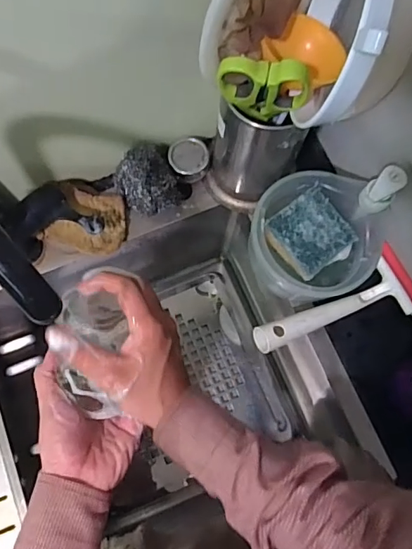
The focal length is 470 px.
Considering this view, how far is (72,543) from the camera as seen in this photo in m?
0.37

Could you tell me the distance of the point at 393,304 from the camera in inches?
22.12

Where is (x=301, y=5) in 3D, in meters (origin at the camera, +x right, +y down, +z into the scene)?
(0.087, -0.248, 0.441)

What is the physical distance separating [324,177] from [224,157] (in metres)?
0.11

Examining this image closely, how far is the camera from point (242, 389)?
736 millimetres

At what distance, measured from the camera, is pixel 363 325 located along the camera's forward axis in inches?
22.36

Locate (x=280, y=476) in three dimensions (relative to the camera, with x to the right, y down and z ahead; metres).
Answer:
(0.059, 0.159, 0.370)

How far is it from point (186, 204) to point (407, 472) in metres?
0.41

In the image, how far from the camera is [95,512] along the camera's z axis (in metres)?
0.39

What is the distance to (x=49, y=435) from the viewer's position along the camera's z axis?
1.297 feet

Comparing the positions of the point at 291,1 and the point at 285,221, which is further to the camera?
the point at 285,221

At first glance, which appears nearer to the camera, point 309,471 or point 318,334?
point 309,471

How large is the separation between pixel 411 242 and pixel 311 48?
0.24 metres

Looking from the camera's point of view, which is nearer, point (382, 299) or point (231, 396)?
point (382, 299)

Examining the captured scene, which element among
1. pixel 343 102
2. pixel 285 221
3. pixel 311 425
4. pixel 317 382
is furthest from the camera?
pixel 311 425

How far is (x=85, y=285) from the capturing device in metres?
0.41

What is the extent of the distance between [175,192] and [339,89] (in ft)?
0.83

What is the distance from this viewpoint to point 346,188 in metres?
0.53

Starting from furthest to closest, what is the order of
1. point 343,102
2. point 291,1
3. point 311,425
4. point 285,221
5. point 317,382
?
point 311,425
point 317,382
point 285,221
point 291,1
point 343,102

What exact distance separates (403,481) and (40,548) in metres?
0.40

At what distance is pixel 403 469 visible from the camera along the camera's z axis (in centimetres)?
54.1

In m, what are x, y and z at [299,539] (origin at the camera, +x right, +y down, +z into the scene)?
(0.069, 0.199, 0.353)
